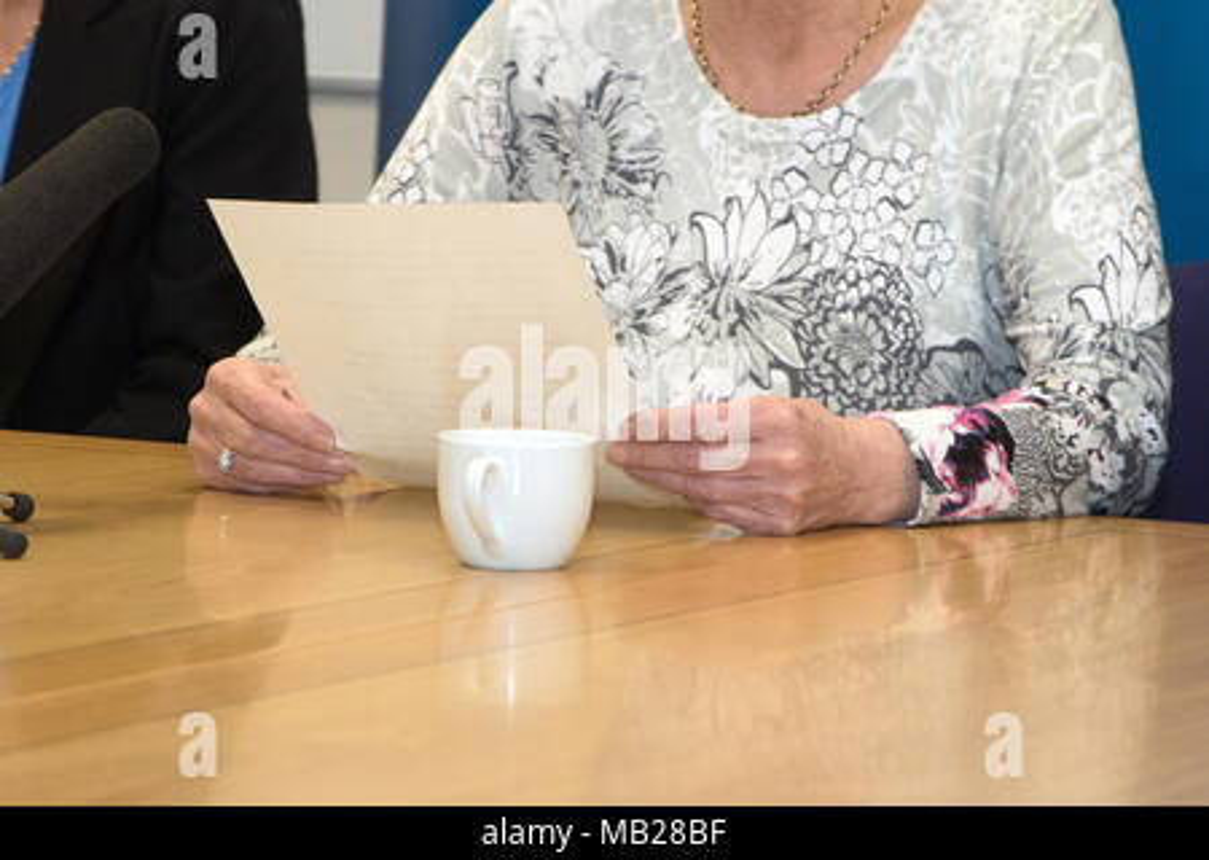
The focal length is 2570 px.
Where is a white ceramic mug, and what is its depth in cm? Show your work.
Position in the image: (517, 495)
Opposite edges: (439, 495), (595, 495)
Apparent span = 595 - 439 = 156 px
Actual span ~ 8.4 cm
Depth = focal length * actual span / apparent span = 2570 * 8.4 / 156 = 138.4 cm
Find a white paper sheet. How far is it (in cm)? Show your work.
Position in the image: (431, 321)
Opposite edges: (227, 240), (630, 391)
Apparent span = sqrt((630 - 227)**2 + (391 - 240)**2) = 430 px
Actual span ~ 25.1 cm
Depth = focal length * actual span / apparent span = 2570 * 25.1 / 430 = 150.0 cm
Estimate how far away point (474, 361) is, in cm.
149.6
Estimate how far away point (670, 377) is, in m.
1.834
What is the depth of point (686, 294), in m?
1.869
